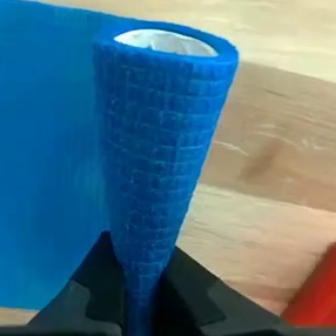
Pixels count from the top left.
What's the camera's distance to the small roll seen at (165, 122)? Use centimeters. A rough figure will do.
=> Approx. 7 centimeters.
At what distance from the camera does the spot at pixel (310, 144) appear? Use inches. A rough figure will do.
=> Approx. 6 inches.
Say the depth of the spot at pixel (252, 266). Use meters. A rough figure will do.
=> Approx. 0.16 meters.
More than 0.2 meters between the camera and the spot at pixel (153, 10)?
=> No.
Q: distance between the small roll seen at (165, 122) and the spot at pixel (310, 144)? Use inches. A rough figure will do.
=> Approx. 4 inches.
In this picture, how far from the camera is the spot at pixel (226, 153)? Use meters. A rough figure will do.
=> Approx. 0.14 meters.
